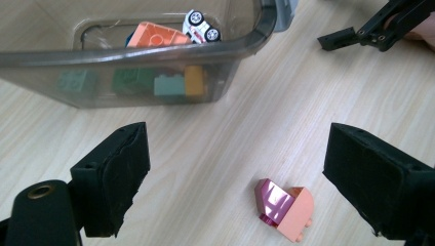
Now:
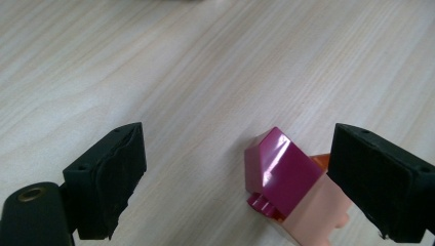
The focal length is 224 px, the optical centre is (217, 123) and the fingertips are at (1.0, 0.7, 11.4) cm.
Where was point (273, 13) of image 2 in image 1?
[261, 100]
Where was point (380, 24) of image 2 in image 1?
[329, 95]
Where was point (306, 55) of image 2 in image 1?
[284, 124]
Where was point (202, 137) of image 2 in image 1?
[230, 183]
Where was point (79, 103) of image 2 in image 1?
[160, 173]
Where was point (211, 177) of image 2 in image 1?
[238, 206]
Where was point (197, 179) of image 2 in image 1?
[230, 207]
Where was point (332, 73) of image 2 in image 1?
[301, 133]
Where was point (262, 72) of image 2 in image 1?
[258, 139]
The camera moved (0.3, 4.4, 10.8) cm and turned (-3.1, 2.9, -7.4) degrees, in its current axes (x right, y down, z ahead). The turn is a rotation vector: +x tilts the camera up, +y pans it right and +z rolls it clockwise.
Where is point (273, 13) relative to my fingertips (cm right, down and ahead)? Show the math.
Match in image 1: (261, 100)
Lens distortion: small
Corrected for the turn = (261, 100) rotated by (3.1, -2.9, 7.4) degrees = (253, 93)
Shift in y = 93 − 13 = 80 px
Pixels from centre = 93 − 123 = -30 px
Depth = (focal length × move down − pixels from centre × move ahead) ÷ shift = (224 × 4.4 − (-30) × 10.8) ÷ 80 = (985.6 − (-324)) ÷ 80 = 1309.6 ÷ 80 = 16.4 cm
Right of the camera = (x − centre x) × depth ÷ focal length = (273 − 217) × 16.4 ÷ 224 = 4.1 cm
Down from the camera = (y − centre y) × depth ÷ focal length = (13 − 123) × 16.4 ÷ 224 = -8.1 cm
Offset = (right, down, depth) − fingertips = (4.1, -8.1, 16.4) − (1.0, 0.7, 11.4) = (3.1, -8.8, 5.0) cm
Between the fingers? no
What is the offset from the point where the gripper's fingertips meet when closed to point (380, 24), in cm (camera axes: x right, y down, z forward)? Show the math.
Match in image 1: (329, 95)
Lens distortion: small
Corrected for the turn = (329, 95) rotated by (3.1, -2.9, 7.4) degrees = (319, 97)
Shift in y = 97 − 24 = 73 px
Pixels from centre = 97 − 123 = -26 px
Depth = (focal length × move down − pixels from centre × move ahead) ÷ shift = (224 × 4.4 − (-26) × 10.8) ÷ 73 = (985.6 − (-280.8)) ÷ 73 = 1266.4 ÷ 73 = 17.3 cm
Right of the camera ≈ 12.7 cm
Down from the camera ≈ -7.8 cm
Offset = (right, down, depth) − fingertips = (12.7, -7.8, 17.3) − (1.0, 0.7, 11.4) = (11.7, -8.5, 5.9) cm
Between the fingers? no
